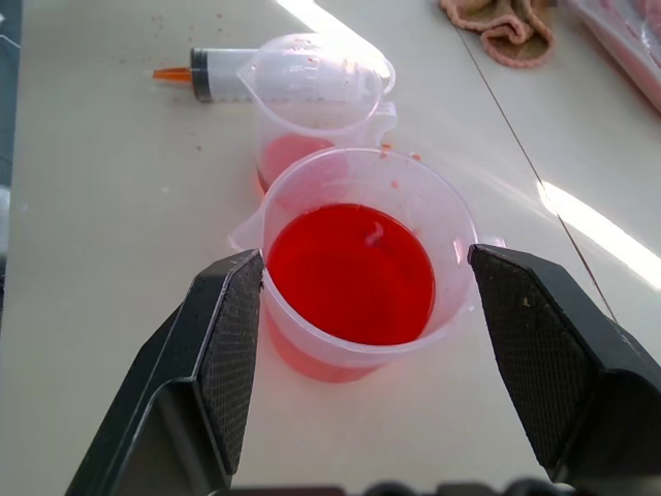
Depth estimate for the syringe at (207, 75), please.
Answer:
It's roughly 28.8 cm from the lens.
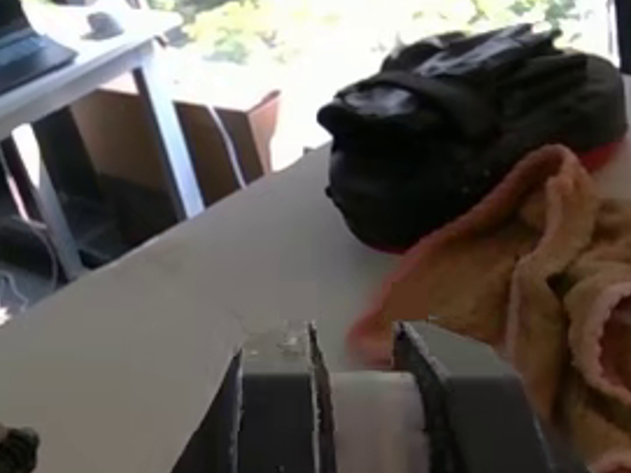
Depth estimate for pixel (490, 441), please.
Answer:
It's roughly 7.3 cm from the lens.
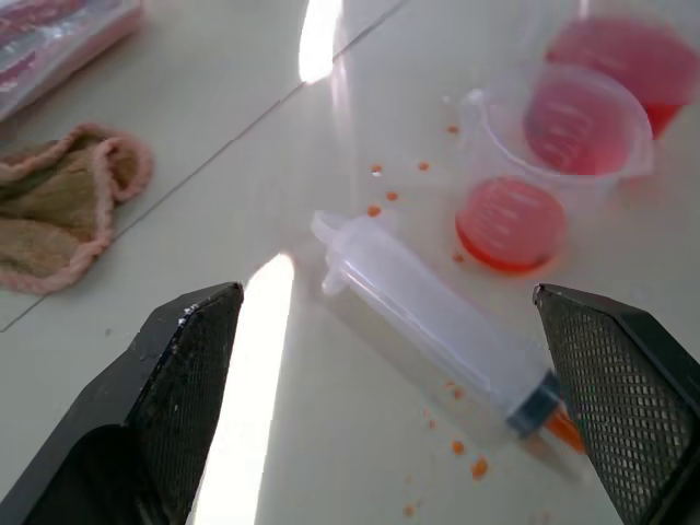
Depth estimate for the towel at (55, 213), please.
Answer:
It's roughly 27.4 cm from the lens.
